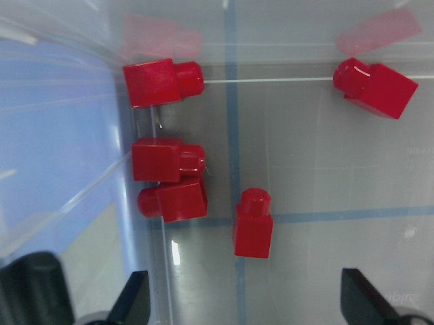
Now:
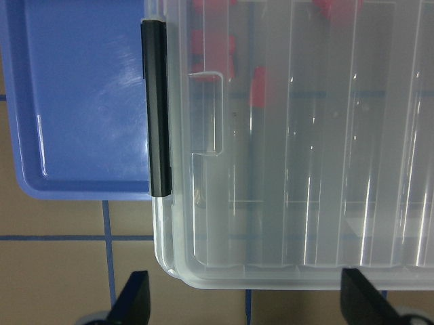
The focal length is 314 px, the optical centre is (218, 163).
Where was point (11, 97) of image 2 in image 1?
out of view
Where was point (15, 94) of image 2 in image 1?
out of view
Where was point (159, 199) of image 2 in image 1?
out of view
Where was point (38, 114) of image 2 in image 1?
out of view
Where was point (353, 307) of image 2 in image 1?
on the gripper
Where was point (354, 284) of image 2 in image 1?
on the gripper
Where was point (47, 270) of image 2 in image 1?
out of view
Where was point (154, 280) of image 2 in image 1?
out of view
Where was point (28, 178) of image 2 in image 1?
out of view
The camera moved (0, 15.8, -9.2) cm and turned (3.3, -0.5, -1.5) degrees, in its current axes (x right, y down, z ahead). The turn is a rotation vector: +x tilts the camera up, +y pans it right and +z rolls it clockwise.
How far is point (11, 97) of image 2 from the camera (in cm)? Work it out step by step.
Match in image 1: out of view, so can't triangulate
Estimated depth ≈ 46.1 cm
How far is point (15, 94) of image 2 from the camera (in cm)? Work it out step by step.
Match in image 1: out of view, so can't triangulate
Estimated depth ≈ 46.1 cm
